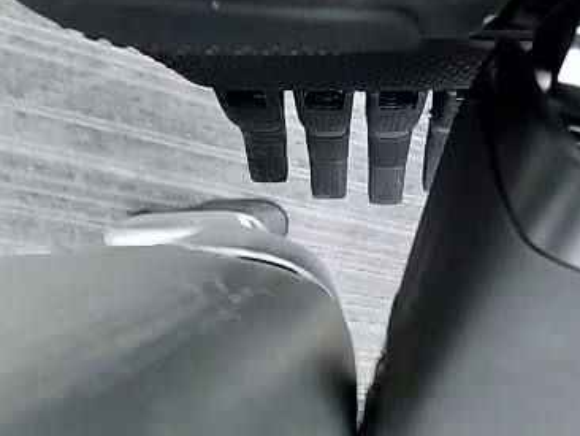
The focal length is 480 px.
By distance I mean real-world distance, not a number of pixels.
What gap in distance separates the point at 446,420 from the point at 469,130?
0.180 feet

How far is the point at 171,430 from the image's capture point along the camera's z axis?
0.128 meters

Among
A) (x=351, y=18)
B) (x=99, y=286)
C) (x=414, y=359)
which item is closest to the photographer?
(x=351, y=18)

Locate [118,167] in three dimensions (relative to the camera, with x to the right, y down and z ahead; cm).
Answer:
(-20.1, -6.2, 61.2)

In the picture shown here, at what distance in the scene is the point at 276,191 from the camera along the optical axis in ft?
2.104

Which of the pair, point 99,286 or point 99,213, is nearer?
point 99,286

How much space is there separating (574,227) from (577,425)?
0.043 meters

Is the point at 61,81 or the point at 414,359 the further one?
the point at 61,81

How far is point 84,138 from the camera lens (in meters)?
0.599

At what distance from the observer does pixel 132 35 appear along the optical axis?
69 millimetres

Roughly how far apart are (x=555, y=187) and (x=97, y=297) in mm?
136

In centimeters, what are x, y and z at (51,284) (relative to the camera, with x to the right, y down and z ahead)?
(-7.2, 2.0, 16.3)

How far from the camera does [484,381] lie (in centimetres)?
7.8

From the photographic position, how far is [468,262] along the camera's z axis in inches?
2.79

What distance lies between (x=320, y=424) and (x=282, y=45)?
0.315 feet

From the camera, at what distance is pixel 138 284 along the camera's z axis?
0.161m

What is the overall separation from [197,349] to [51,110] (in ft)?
1.758

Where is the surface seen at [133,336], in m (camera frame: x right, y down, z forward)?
(-0.041, 0.032, 0.141)

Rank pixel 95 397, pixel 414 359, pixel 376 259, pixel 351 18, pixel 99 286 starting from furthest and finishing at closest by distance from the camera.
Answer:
pixel 376 259
pixel 99 286
pixel 95 397
pixel 414 359
pixel 351 18

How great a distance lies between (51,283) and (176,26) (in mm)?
124

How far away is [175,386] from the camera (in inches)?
4.93

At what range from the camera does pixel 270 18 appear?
0.199 feet

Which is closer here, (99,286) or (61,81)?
(99,286)
